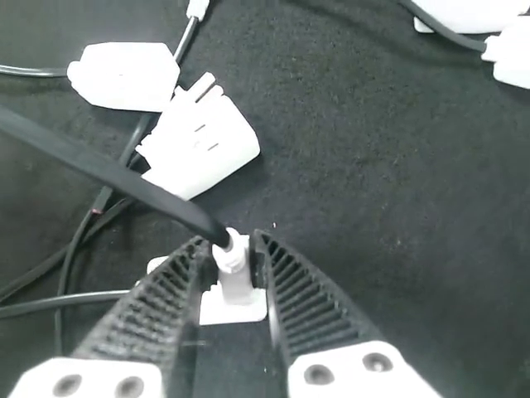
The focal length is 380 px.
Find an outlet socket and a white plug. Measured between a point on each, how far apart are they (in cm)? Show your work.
Outlet socket: pixel (199, 138), depth ≈ 17.3 cm
White plug: pixel (233, 286), depth ≈ 12.8 cm
Offset in the image plane ≈ 6.0 cm
Depth offset = 17.3 - 12.8 = 4.5 cm
Total distance = √(offset in the image plane² + depth offset²) = √(6.0² + 4.5²) = 7.5 cm
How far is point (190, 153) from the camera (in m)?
0.17
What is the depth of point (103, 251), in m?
0.18
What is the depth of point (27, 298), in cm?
17.7
